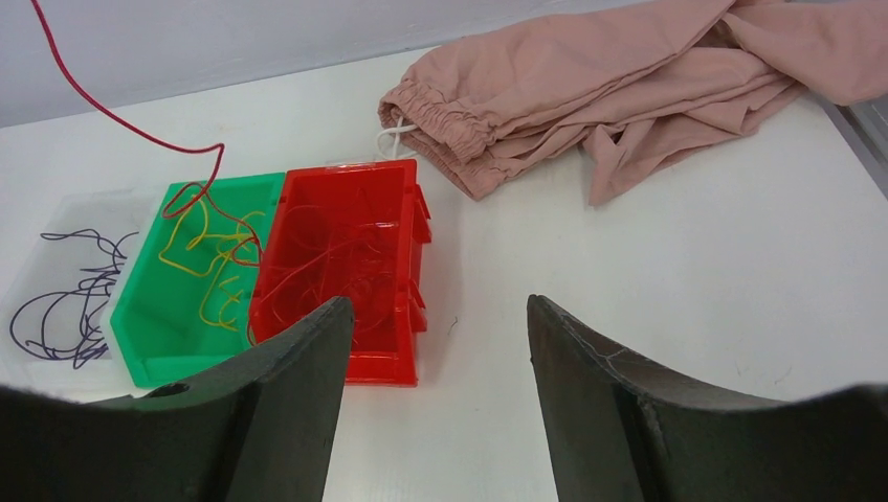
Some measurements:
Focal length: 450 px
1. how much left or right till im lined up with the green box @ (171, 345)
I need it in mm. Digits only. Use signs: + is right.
-239
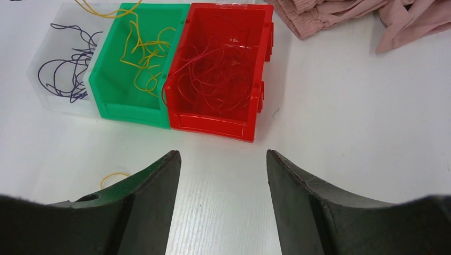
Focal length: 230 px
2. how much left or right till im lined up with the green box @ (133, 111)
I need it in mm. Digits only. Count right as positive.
-130
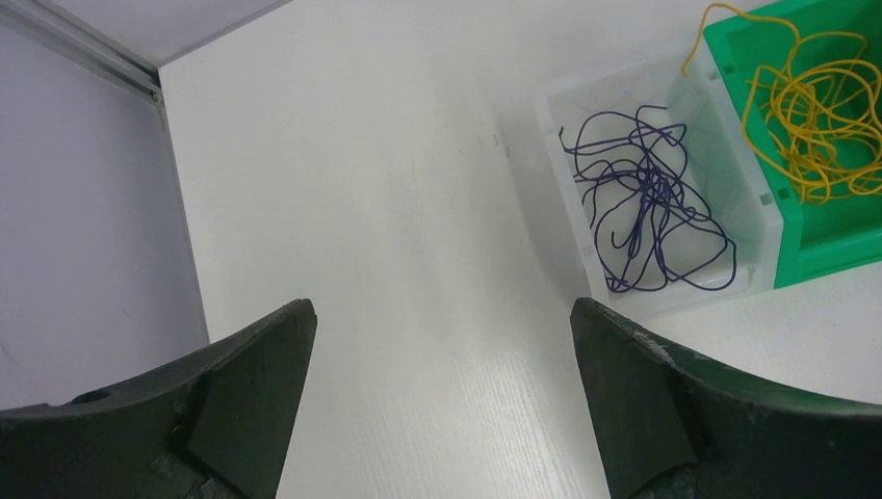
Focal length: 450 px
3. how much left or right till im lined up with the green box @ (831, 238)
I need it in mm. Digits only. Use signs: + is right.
+261
